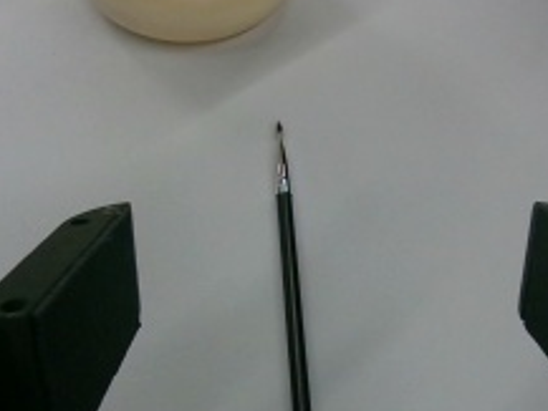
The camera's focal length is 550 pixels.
Which one is more in the foreground, point (x=541, y=288) or point (x=516, y=281)? Reply in plain English.
Looks like point (x=541, y=288).
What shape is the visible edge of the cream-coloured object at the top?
Its visible edge is smoothly curved.
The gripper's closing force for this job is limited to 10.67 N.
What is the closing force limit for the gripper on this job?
10.67 N
Tell me if the thin pen located at (x=294, y=311) is beyond 100 mm from the camera. Return a boolean.
true
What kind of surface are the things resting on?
A plain, whitish surface
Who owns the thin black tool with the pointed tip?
Can't tell from the photo
